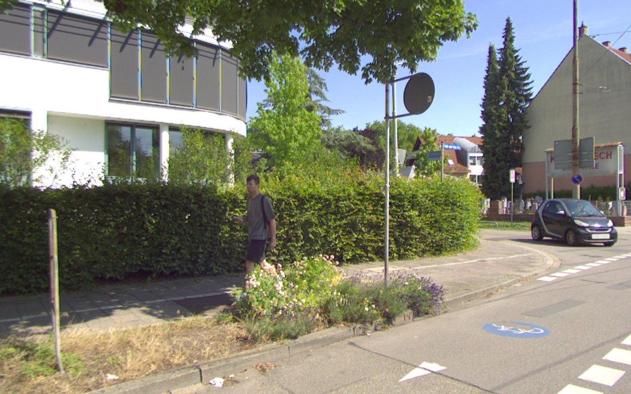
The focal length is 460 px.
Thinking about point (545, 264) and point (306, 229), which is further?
point (545, 264)

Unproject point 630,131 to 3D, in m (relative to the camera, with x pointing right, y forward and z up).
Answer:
(26.30, 38.89, 5.27)

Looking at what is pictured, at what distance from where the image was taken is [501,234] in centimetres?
1943

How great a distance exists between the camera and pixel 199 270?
8.41 m

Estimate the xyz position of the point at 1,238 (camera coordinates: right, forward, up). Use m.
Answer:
(-4.54, 6.59, -0.58)

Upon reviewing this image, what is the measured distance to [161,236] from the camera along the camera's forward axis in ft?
25.8

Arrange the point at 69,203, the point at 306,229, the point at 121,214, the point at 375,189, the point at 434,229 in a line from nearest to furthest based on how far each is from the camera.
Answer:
the point at 69,203 < the point at 121,214 < the point at 306,229 < the point at 375,189 < the point at 434,229

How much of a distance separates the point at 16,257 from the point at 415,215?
8.45 meters

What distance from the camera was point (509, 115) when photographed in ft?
155

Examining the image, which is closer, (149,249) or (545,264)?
(149,249)

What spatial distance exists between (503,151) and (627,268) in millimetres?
38179

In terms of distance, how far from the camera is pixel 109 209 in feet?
24.4

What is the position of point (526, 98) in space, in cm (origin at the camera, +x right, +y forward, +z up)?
(2123, 4664, 959)

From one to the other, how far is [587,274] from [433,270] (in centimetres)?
305

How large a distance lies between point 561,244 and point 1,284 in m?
15.4

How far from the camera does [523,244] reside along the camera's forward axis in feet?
51.7

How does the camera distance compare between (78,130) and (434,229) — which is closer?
(434,229)

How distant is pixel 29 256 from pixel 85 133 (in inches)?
377

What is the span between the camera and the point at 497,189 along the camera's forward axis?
46.8 metres

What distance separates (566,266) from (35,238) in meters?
10.4

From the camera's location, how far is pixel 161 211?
790cm

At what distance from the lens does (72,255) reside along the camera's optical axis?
7.11 m

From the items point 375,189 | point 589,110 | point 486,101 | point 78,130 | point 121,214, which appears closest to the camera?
point 121,214
